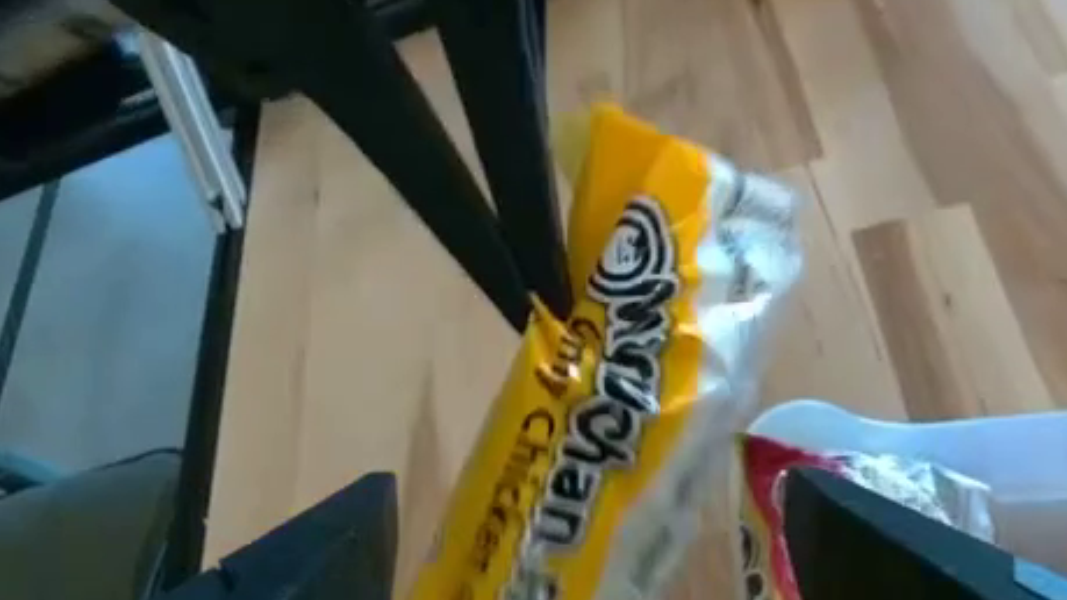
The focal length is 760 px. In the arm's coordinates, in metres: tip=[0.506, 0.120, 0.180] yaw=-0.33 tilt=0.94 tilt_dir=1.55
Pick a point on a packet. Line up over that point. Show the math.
Packet: at (628, 398)
Where the gripper would land: (607, 503)
Gap right in the image ~ 0.005 m
Gap up in the image ~ 0.013 m
Image right, in the arm's axes = (cos(yaw), sin(yaw)) = (cos(-0.33), sin(-0.33)) = (0.946, -0.324)
Image up, in the arm's axes = (-sin(yaw), cos(yaw)) = (0.324, 0.946)
Move = gap right * image right + gap up * image up = 0.005 * (0.946, -0.324) + 0.013 * (0.324, 0.946) = (0.009, 0.011) m
Target = tip + move = (0.506, 0.120) + (0.009, 0.011) = (0.515, 0.131) m
Distance to move = sqrt(0.009**2 + 0.011**2) = 0.014 m
Lined up to begin with (within 0.02 m)? 0.014 < 0.02, so yes
